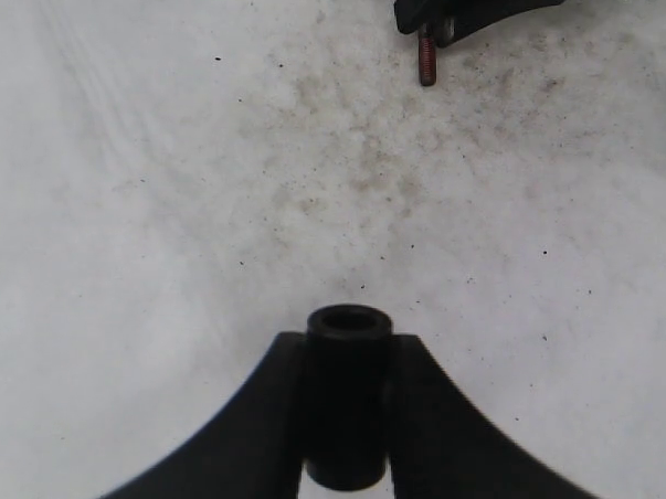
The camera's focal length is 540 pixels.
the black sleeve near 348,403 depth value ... 0.112 meters
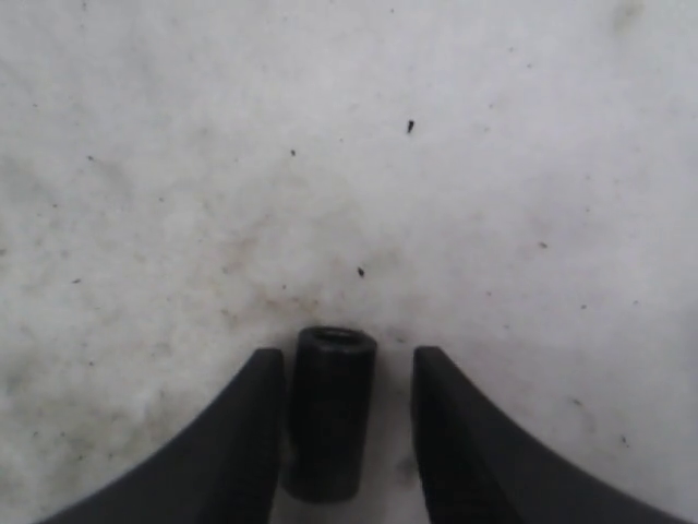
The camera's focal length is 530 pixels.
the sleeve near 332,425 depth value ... 0.113 meters
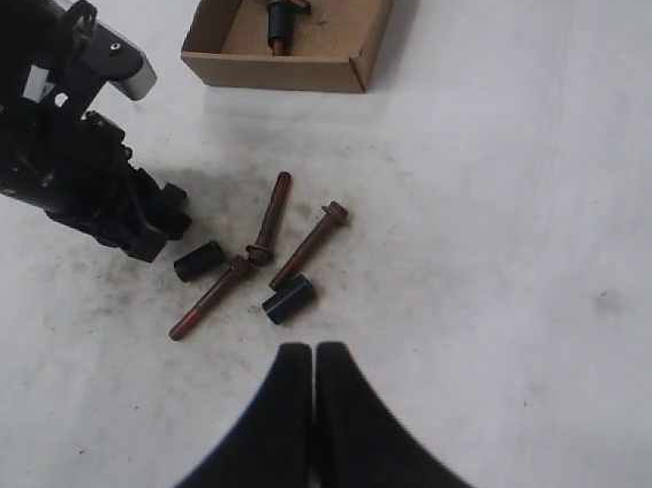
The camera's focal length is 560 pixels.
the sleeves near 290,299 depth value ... 0.375 meters
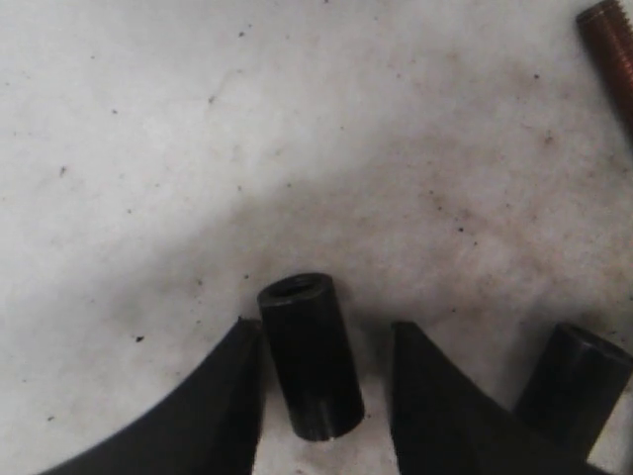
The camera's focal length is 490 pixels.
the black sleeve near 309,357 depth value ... 0.105 meters
